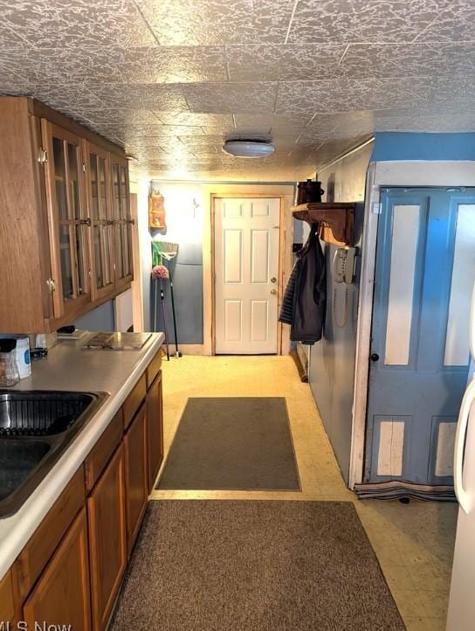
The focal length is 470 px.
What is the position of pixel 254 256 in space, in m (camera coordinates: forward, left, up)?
(5.47, -0.20, 0.69)

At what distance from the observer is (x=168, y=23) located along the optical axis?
1.05 meters

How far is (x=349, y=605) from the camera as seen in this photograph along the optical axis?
2.03 meters

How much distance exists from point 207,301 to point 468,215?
339 cm

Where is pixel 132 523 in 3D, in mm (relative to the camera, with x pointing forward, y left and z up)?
(2228, 500, -989)

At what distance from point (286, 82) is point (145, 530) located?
2.25 meters

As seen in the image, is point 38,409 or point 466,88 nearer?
point 466,88

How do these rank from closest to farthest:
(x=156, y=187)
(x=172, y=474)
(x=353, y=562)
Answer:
(x=353, y=562), (x=172, y=474), (x=156, y=187)

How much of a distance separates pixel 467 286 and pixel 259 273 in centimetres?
308

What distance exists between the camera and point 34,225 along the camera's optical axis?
5.53ft

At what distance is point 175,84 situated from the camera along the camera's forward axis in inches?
59.3

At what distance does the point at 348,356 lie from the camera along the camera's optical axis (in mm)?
2959

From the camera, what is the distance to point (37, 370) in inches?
89.2

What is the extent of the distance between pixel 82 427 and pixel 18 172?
3.03 ft

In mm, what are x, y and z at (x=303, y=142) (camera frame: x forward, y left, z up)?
(2582, -365, 959)

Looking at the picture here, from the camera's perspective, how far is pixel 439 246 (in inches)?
101

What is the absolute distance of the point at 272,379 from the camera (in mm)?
4859

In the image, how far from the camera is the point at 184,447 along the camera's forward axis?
11.3 feet

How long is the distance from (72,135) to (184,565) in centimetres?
204

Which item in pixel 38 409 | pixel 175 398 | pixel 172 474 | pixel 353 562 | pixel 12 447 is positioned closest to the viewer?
pixel 12 447

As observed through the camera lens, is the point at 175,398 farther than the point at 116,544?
Yes

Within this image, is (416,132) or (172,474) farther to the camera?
(172,474)

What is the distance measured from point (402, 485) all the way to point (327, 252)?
184 cm
